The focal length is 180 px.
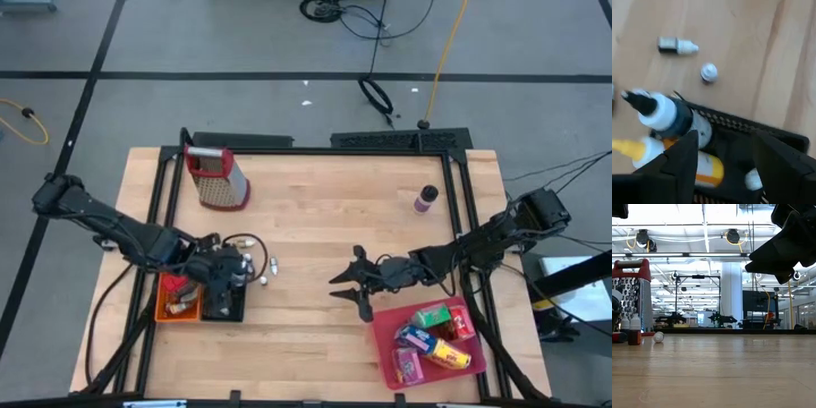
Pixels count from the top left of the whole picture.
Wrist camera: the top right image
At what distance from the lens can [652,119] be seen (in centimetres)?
12.8

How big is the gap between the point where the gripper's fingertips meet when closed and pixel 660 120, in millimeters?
49

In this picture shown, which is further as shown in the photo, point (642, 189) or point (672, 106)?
point (672, 106)

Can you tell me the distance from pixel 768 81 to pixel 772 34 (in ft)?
0.208

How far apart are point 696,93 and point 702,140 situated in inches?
2.78

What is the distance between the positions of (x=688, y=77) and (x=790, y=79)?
0.133 metres

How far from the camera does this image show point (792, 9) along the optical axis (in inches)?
9.88

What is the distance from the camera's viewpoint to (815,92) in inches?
9.63

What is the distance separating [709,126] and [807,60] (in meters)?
0.163

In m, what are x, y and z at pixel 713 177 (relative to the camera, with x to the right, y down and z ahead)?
(0.000, 0.072, 0.175)

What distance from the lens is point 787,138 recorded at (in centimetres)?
18.5

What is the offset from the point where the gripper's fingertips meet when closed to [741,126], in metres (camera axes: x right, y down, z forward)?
(0.023, 0.005, 0.084)

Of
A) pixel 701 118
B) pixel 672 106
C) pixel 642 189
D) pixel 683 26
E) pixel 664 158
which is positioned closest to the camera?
pixel 642 189

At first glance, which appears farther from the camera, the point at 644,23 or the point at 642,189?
the point at 644,23

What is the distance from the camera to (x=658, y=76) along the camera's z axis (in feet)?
0.730

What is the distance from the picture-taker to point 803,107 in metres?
0.241

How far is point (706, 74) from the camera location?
0.196 m

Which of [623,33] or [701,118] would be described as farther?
[623,33]

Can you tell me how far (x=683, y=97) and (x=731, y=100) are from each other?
0.194 feet

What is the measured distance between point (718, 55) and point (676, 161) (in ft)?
0.611

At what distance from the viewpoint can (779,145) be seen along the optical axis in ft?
0.271

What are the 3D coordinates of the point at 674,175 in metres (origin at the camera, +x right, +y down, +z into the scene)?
(-0.013, 0.024, 0.058)

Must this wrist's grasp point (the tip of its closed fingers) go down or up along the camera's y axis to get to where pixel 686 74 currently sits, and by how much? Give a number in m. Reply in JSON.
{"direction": "up", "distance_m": 0.055}

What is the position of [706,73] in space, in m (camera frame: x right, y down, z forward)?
(-0.008, -0.030, 0.195)

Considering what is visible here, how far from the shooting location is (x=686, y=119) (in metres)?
0.148

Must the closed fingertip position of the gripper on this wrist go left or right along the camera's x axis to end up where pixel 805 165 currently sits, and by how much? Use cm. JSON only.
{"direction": "right", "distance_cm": 2.6}

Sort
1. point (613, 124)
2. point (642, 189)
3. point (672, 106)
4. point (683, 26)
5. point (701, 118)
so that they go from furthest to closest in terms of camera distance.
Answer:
point (683, 26)
point (613, 124)
point (701, 118)
point (672, 106)
point (642, 189)
